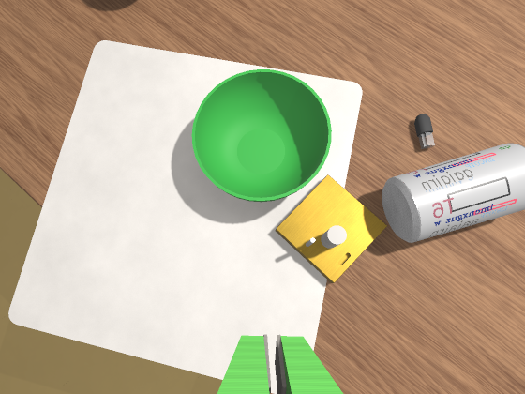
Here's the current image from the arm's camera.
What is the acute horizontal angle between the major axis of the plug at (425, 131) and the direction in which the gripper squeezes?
~83 degrees

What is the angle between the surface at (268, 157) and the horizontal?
~0 degrees

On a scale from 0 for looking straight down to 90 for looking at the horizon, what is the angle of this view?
~14 degrees

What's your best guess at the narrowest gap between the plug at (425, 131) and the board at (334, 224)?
~9.3 centimeters

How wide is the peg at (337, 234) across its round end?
~1.8 centimeters

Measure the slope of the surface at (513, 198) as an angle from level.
~39 degrees

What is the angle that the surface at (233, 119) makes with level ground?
~42 degrees

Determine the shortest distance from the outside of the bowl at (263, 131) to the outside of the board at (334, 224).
~1.7 centimeters

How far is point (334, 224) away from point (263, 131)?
~13.1 centimeters

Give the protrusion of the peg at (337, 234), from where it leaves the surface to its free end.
~3.7 centimeters

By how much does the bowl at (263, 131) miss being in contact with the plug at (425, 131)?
~10.8 centimeters

